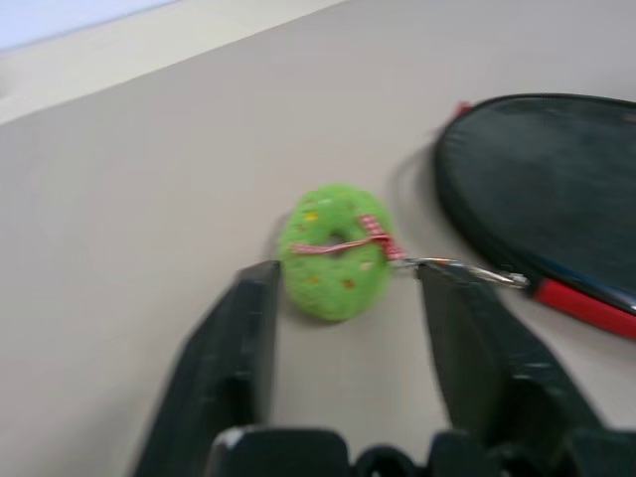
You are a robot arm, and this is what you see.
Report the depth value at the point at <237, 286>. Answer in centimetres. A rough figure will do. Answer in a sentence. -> From where the picture was taken, the point at <237, 286> is about 8 cm away.
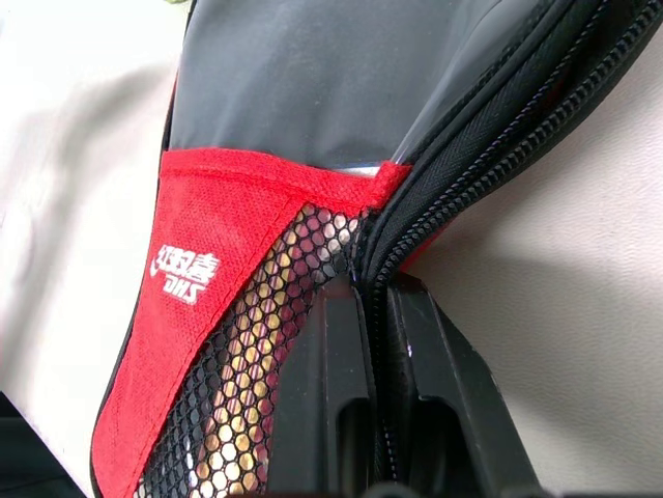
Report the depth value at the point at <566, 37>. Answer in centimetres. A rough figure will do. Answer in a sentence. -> From where the picture was taken, the point at <566, 37> is about 7 cm away.
